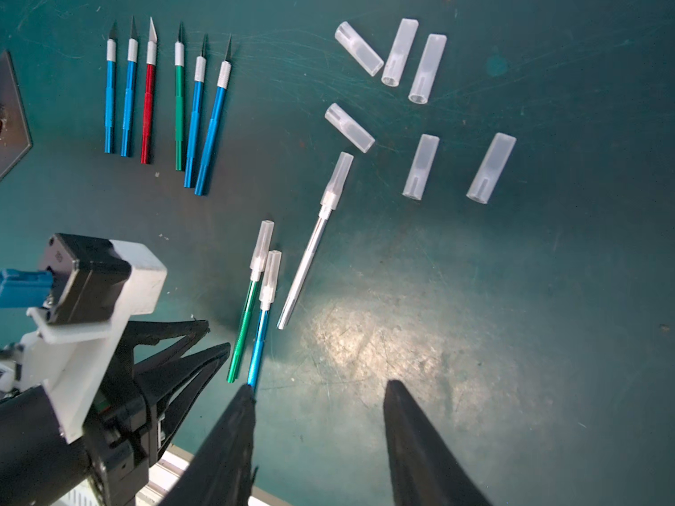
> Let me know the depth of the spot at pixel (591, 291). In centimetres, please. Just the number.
19
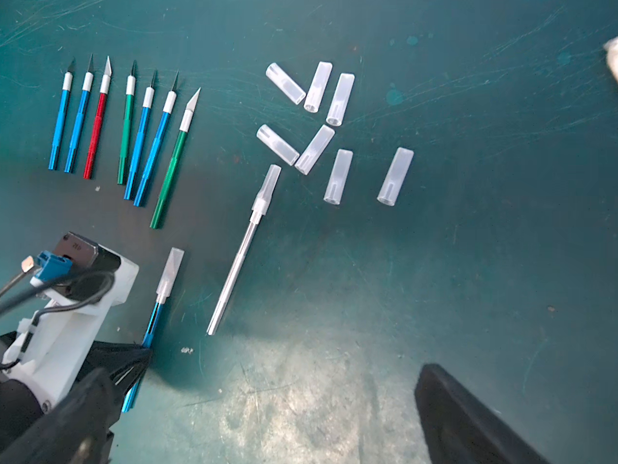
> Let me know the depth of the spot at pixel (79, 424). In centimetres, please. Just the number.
8
